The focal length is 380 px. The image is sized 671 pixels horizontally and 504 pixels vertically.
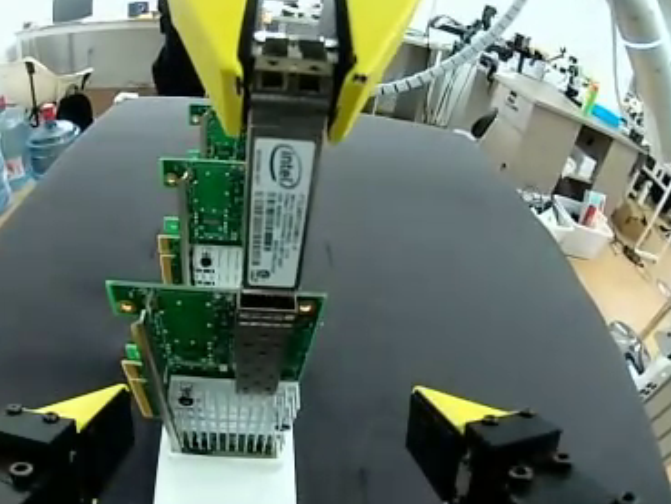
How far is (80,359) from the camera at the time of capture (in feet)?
0.707

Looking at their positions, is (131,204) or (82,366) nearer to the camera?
(82,366)

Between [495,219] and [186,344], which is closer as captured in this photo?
[186,344]

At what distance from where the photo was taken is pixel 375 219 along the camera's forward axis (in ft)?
1.390

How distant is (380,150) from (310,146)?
53.6 centimetres

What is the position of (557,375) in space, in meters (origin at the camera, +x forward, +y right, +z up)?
(0.301, 0.211, -0.112)

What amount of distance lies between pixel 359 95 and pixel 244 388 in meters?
0.099

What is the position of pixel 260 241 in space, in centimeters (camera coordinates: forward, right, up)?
(8.2, -1.6, 0.2)

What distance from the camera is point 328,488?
197mm

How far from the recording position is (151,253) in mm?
311

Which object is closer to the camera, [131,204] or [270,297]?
[270,297]

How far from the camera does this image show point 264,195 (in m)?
0.074

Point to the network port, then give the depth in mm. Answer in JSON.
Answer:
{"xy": [260, 346], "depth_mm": 104}

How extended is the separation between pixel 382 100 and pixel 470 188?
266.3 centimetres

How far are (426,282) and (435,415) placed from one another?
0.272m

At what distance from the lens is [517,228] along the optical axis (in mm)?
487

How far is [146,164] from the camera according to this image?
1.385 feet

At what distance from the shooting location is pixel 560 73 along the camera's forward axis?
2.397m

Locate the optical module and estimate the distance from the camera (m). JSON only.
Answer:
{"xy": [279, 181], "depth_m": 0.072}
